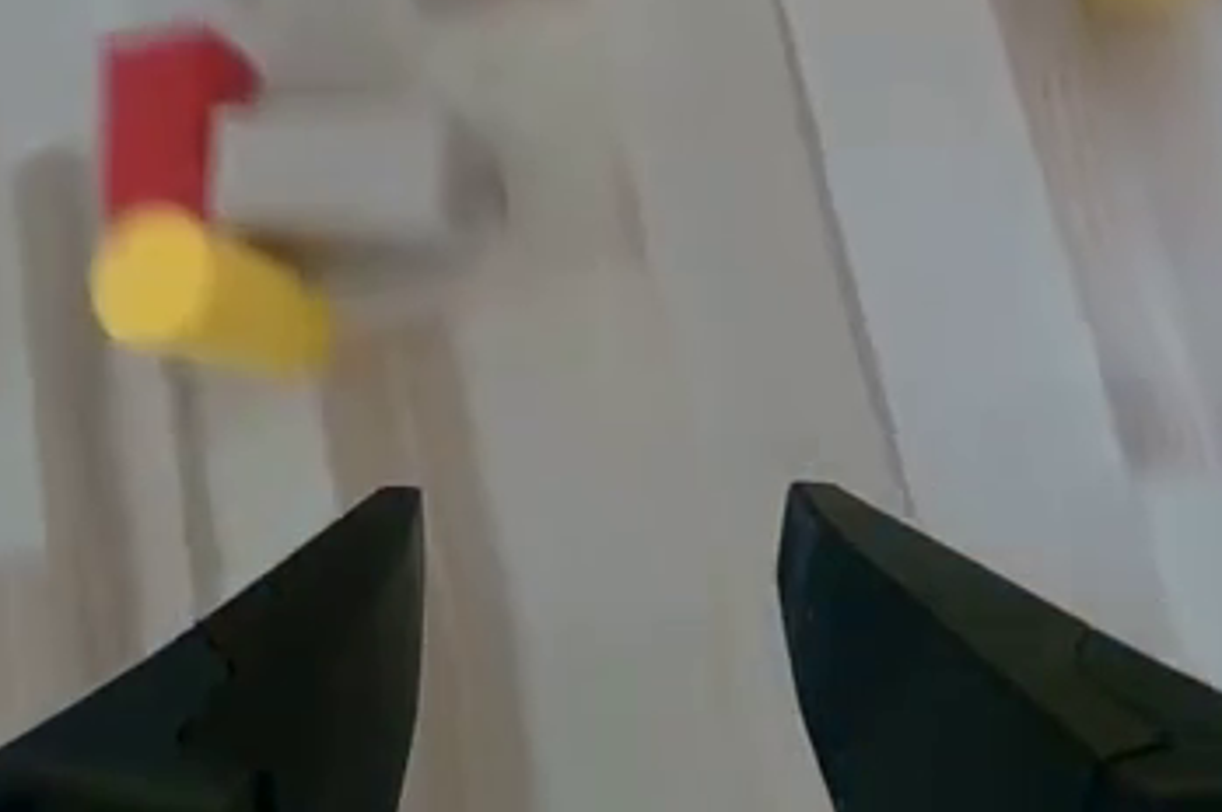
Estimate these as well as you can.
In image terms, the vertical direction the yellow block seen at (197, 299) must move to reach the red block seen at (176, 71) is up.
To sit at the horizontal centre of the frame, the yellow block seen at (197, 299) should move right.
